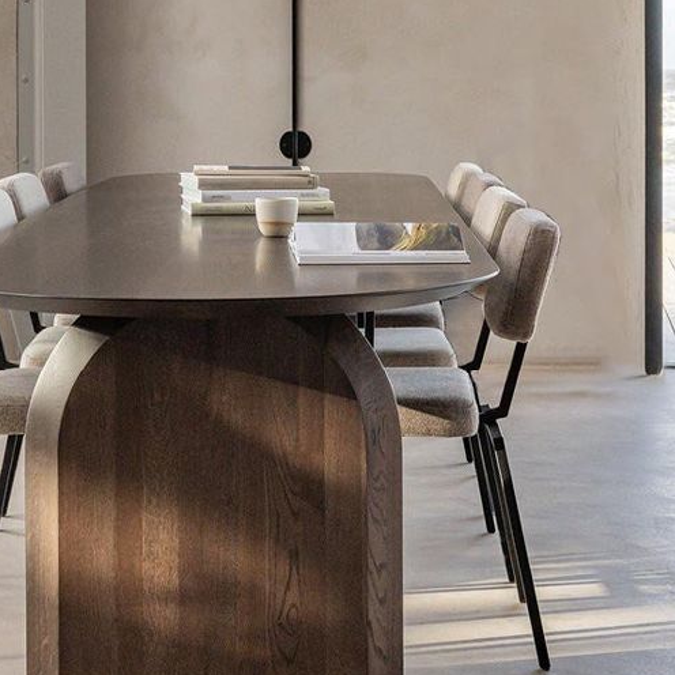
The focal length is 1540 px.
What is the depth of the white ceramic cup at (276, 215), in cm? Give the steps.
Opposite edges: (254, 213), (298, 213)
Physical span ≈ 8.6 cm
Span in the image = 298 - 254 = 44 px
Depth = focal length * physical span / span in the image = 1540 * 8.6 / 44 = 301.0 cm
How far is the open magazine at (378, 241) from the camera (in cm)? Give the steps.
Opposite edges: (289, 243), (463, 243)
Physical span ≈ 31.7 cm
Span in the image = 463 - 289 = 174 px
Depth = focal length * physical span / span in the image = 1540 * 31.7 / 174 = 280.6 cm
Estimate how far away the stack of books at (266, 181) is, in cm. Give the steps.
Opposite edges: (180, 189), (330, 190)
Physical span ≈ 36.7 cm
Span in the image = sqrt((330 - 180)^2 + (190 - 189)^2) = 150 px
Depth = focal length * physical span / span in the image = 1540 * 36.7 / 150 = 376.8 cm
